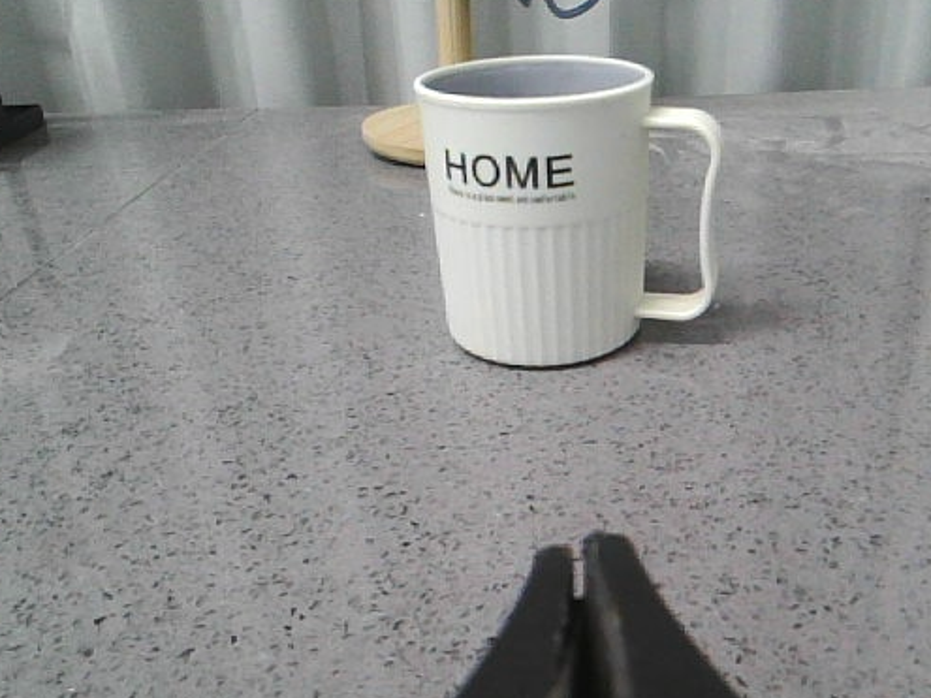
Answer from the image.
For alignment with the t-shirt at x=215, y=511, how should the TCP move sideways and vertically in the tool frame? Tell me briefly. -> No t-shirt in view, so I can't say.
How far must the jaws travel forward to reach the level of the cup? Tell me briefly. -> 209 millimeters from the fingertips.
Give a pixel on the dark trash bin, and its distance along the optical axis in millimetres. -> I can't spot any dark trash bin.
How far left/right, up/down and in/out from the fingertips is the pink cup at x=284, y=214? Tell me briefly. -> I don't see any pink cup in this image.
